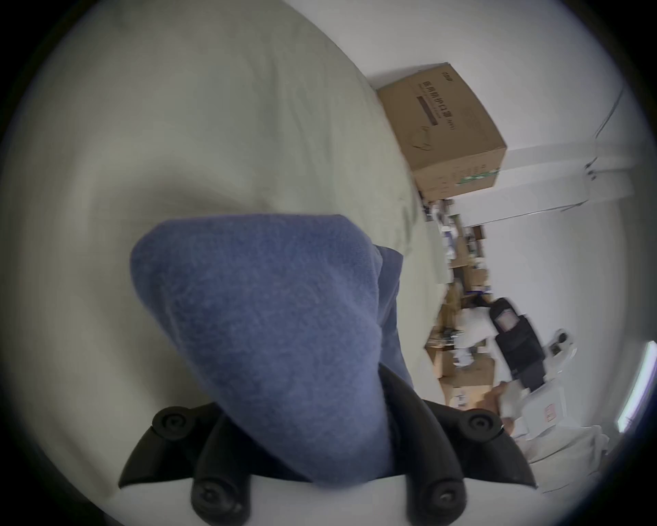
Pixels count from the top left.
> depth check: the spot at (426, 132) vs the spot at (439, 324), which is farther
the spot at (439, 324)
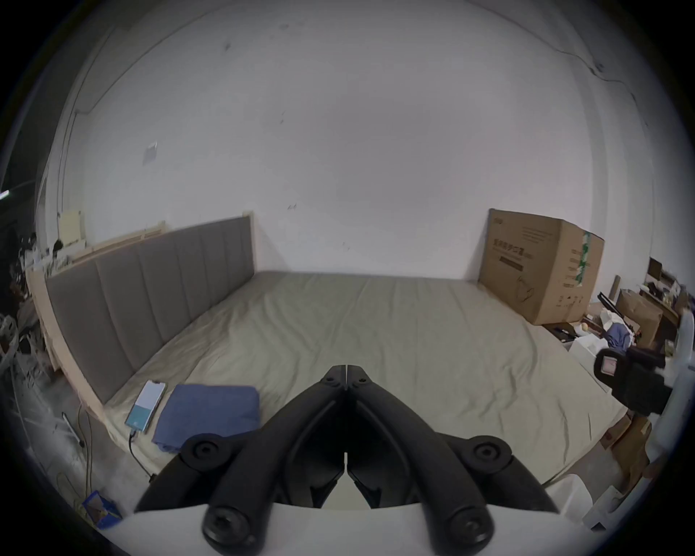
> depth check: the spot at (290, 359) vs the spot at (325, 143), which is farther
the spot at (325, 143)
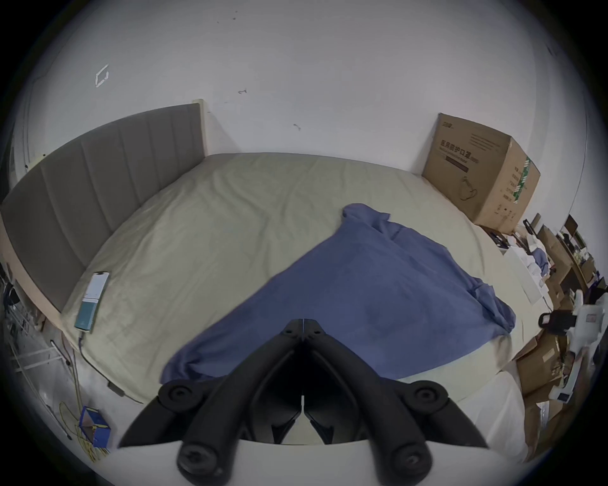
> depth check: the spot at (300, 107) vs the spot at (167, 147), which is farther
the spot at (300, 107)
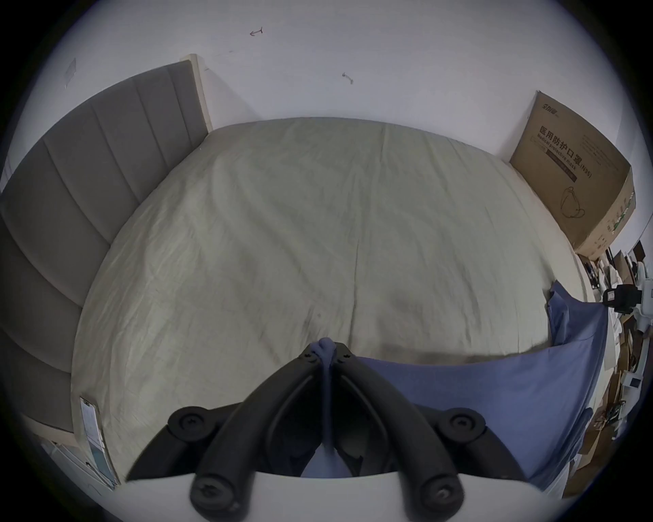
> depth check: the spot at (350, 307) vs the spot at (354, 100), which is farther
the spot at (354, 100)
